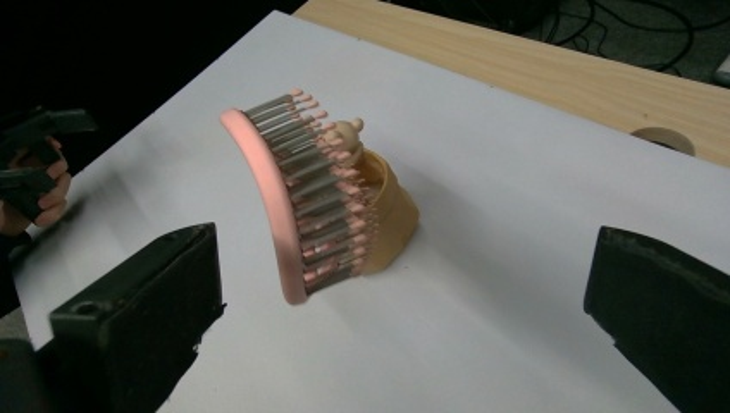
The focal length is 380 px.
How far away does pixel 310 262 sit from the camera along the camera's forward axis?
0.407 feet

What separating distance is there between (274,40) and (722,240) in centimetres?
54.0

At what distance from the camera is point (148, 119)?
1.771 feet

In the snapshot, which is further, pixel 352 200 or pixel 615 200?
pixel 615 200

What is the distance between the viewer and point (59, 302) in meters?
0.40

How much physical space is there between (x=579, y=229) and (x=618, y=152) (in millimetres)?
77

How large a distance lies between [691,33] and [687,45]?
0.06 meters

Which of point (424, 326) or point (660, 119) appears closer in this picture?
point (424, 326)

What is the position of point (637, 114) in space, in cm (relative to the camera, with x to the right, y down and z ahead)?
(24.3, -8.2, 33.0)

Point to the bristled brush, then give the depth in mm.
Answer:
(296, 207), 120 mm

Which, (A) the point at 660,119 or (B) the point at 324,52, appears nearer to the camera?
(A) the point at 660,119

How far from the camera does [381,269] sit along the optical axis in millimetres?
301

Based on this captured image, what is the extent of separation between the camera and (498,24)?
4.611 ft

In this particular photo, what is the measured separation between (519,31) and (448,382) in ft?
4.84

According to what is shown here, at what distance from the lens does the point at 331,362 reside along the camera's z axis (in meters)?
0.28

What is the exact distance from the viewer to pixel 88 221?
461 millimetres

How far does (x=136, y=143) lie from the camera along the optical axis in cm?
51.7

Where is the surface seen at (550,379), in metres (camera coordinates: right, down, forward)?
(0.116, 0.108, 0.232)
